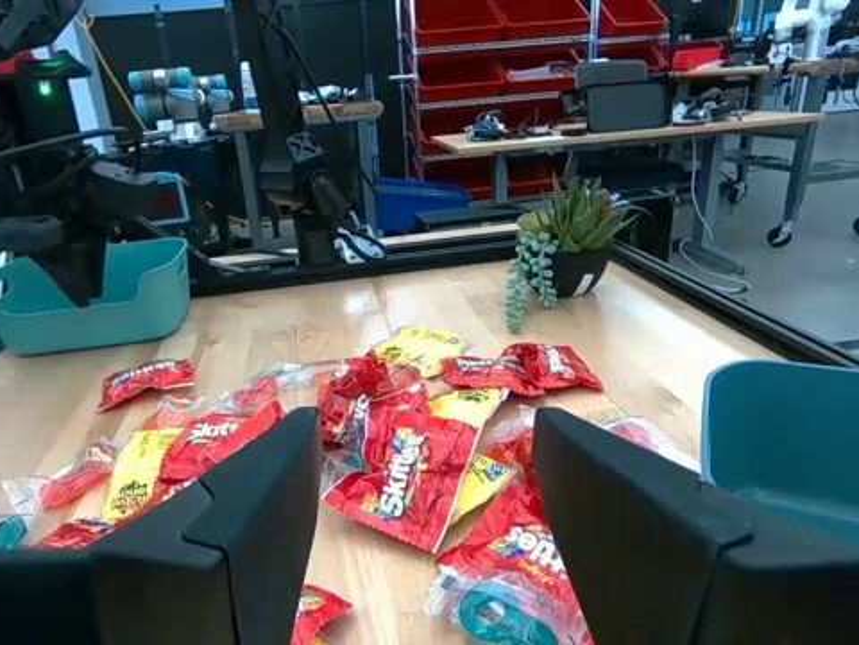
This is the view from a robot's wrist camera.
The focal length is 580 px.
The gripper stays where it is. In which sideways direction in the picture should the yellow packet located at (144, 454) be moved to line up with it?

right

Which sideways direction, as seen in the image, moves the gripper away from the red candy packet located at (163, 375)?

right

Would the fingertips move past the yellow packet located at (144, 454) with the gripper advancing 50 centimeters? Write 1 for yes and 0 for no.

1

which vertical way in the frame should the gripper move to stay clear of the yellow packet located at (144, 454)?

up

